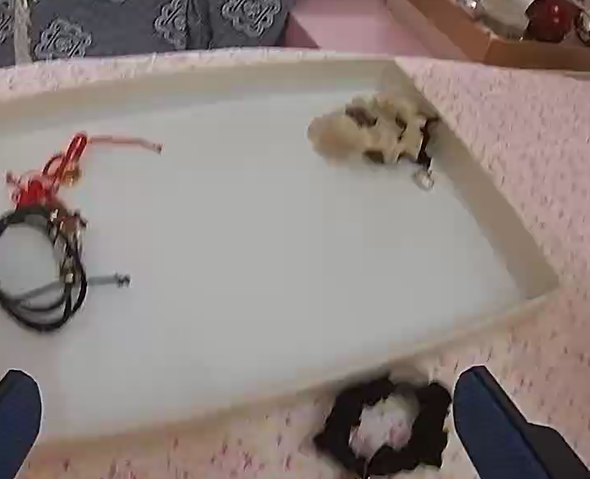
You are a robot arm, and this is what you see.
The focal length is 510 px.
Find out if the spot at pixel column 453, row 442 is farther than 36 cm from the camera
nope
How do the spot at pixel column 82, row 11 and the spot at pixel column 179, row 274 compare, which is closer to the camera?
spot at pixel column 179, row 274
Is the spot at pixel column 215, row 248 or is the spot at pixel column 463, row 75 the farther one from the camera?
spot at pixel column 463, row 75
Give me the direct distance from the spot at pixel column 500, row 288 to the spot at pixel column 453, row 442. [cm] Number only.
11.4
